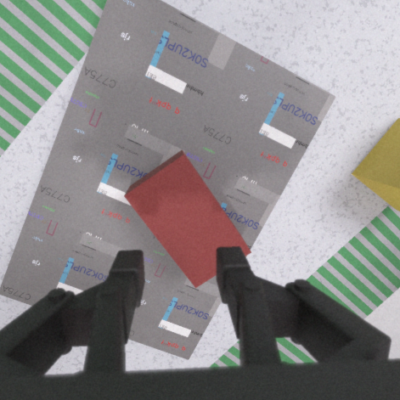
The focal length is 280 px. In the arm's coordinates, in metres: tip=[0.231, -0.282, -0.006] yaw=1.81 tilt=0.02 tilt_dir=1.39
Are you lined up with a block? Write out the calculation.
Block: at (184, 217)
Going straight down, the gripper lands at: (177, 223)
Error right in the picture ≈ 0.004 m
Error up in the picture ≈ 0.004 m
Picture right, in the arm's axes = (cos(yaw), sin(yaw)) = (cos(1.81), sin(1.81)) = (-0.237, 0.972)
Picture up, in the arm's axes = (-sin(yaw), cos(yaw)) = (-0.972, -0.237)
Move = error right × picture right + error up × picture up = 0.004 × (-0.237, 0.972) + 0.004 × (-0.972, -0.237) = (-0.005, 0.003) m
Goal = tip + move = (0.231, -0.282) + (-0.005, 0.003) = (0.226, -0.279) m
Length of the move = √((-0.005)² + 0.003²) = 0.006 m
Lined up (within 0.02 m)? 0.006 < 0.02, so yes
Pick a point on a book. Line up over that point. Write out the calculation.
Book: at (138, 125)
Going straight down, the gripper lands at: (177, 223)
Error right in the picture ≈ -0.022 m
Error up in the picture ≈ 0.055 m
Picture right, in the arm's axes = (cos(yaw), sin(yaw)) = (cos(1.81), sin(1.81)) = (-0.237, 0.972)
Picture up, in the arm's axes = (-sin(yaw), cos(yaw)) = (-0.972, -0.237)
Move = error right × picture right + error up × picture up = -0.022 × (-0.237, 0.972) + 0.055 × (-0.972, -0.237) = (-0.048, -0.034) m
Goal = tip + move = (0.231, -0.282) + (-0.048, -0.034) = (0.183, -0.316) m
Length of the move = √((-0.048)² + (-0.034)²) = 0.059 m
Lined up before the move (within 0.02 m)? 0.059 ≥ 0.02, so no
